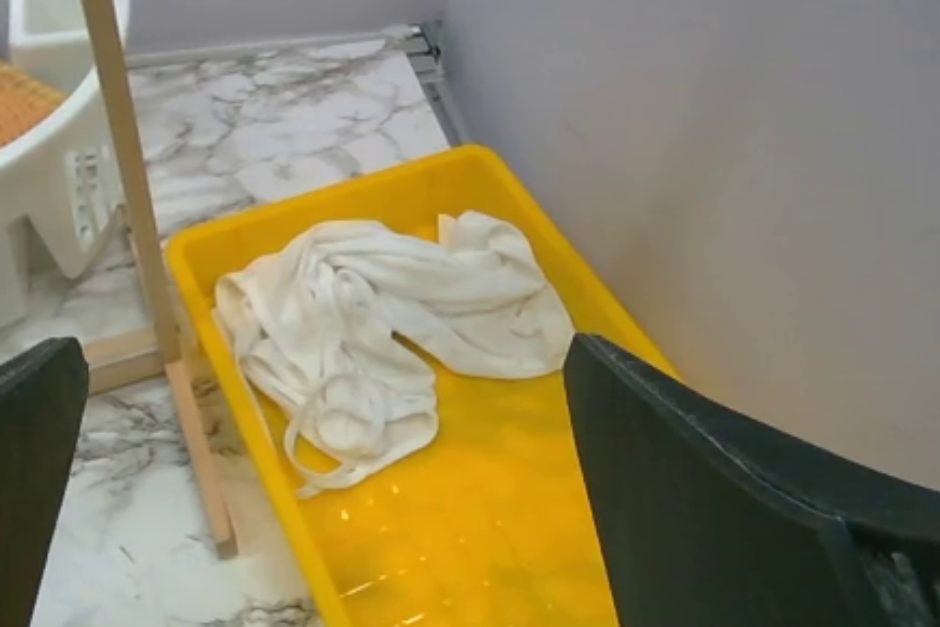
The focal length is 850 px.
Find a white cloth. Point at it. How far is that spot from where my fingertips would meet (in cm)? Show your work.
Where the fingertips would meet: at (321, 357), depth ≈ 14.9 cm
White cloth: at (314, 314), depth ≈ 55.8 cm
Ahead = object depth − fingertip depth = 55.8 − 14.9 = 40.9 cm
Right of the fingertips ≈ -2.1 cm
Down from the fingertips ≈ 2.6 cm
Distance = √(ahead² + right² + down²) = √(40.9² + (-2.1)² + 2.6²) = 41.0 cm
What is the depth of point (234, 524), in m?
0.492
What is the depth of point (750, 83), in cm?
43.9
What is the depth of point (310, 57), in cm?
79.3
